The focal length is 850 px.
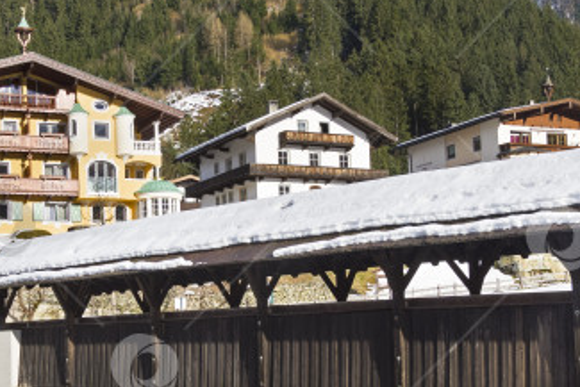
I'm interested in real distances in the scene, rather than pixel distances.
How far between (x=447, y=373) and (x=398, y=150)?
5873 cm

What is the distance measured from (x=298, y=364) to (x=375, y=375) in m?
1.80

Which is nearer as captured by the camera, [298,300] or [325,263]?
[325,263]

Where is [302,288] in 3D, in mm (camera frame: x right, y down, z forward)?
(575, 4526, 40170)

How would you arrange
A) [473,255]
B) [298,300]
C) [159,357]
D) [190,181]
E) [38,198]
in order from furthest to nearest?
[190,181], [38,198], [298,300], [159,357], [473,255]

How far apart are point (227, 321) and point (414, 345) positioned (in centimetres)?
457

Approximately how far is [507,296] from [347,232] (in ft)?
10.2

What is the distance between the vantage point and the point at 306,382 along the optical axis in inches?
623

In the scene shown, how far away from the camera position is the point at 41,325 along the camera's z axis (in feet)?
69.7

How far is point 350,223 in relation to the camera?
15.1 metres

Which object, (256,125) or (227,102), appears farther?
(227,102)

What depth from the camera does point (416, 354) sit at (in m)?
14.3

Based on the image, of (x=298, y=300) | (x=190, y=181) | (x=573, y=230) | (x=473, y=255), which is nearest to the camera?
(x=573, y=230)

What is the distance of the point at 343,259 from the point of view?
54.1 feet

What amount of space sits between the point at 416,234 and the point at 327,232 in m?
2.75

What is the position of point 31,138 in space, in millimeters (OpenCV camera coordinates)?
(-14982, -3172, 48664)

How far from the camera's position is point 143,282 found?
18.6 m

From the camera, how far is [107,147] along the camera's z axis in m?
51.2

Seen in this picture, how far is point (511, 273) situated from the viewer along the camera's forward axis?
41.2 metres

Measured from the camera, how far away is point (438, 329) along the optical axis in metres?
14.1

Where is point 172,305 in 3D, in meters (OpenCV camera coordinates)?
(-4.81, 4.59, 34.08)

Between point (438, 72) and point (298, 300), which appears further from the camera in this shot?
point (438, 72)

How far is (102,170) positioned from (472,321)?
39.8 meters
